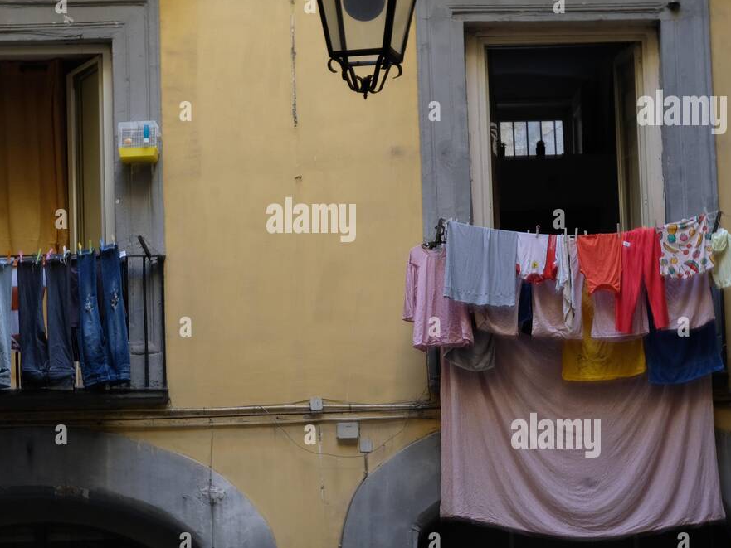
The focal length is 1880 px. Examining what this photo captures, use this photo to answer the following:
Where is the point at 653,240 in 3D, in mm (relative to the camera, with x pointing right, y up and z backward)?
(1975, 228, -12952)

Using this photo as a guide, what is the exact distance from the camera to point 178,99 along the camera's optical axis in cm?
1372

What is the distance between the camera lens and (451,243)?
504 inches

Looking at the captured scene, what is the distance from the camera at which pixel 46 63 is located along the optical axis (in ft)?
46.5

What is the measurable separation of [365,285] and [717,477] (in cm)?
282

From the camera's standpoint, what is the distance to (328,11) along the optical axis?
946cm

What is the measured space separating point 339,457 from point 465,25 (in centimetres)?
335

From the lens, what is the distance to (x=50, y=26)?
13.8m

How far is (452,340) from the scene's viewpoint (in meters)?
12.8

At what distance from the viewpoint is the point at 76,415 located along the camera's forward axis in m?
13.3

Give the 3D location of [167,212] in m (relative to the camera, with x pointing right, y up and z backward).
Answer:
(-1.44, 0.45, -13.59)

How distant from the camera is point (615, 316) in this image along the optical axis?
1293 centimetres

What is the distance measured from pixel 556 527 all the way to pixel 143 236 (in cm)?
359

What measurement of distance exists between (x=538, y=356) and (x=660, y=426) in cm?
98

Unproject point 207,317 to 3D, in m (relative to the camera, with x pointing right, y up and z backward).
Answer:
(-1.13, -0.32, -13.48)

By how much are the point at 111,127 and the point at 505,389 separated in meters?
3.48

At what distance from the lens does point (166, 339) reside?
1343 centimetres

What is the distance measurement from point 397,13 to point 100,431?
16.5 ft
